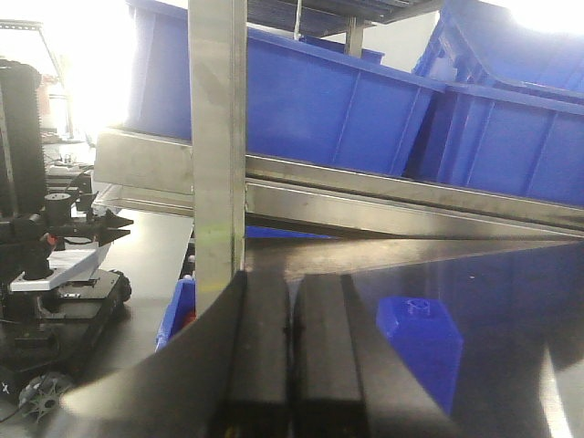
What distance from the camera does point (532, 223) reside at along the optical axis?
0.674m

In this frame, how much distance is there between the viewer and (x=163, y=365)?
7.3 centimetres

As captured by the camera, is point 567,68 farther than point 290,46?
Yes

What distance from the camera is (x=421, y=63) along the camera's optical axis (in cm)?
87.3

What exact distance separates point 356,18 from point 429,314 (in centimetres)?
94.1

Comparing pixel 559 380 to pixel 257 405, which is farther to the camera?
pixel 559 380

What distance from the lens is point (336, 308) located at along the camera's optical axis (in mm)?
95

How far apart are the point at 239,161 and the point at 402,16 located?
0.656m

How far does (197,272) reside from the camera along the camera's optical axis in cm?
56.4

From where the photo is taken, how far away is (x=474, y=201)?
0.659m

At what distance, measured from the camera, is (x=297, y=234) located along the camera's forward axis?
612mm

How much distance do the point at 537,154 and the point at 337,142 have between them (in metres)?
0.298

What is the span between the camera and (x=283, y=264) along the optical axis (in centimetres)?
52.2

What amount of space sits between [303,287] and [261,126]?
0.563 meters

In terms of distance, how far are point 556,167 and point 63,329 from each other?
1232 millimetres

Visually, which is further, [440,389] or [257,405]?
[440,389]

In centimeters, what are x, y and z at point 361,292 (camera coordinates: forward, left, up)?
(46.6, -8.2, -9.6)

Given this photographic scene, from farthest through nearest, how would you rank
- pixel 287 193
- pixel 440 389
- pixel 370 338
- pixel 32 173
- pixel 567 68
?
pixel 32 173
pixel 567 68
pixel 287 193
pixel 440 389
pixel 370 338

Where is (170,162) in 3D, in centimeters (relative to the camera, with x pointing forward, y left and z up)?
(56.6, 13.9, 4.6)

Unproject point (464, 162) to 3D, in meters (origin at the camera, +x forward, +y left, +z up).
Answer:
(0.685, -0.276, 0.055)

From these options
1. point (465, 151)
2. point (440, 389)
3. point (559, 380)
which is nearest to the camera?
point (440, 389)

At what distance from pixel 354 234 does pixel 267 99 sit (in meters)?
0.224

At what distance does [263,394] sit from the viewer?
69mm
